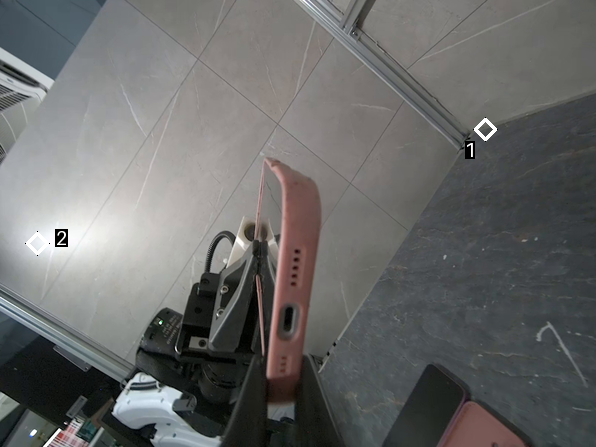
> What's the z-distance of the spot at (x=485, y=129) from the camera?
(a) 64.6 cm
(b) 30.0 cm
(a)
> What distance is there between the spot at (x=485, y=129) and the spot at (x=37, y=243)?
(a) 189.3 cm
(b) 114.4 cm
(b)
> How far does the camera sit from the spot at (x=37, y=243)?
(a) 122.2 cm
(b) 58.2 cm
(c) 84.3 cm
(b)
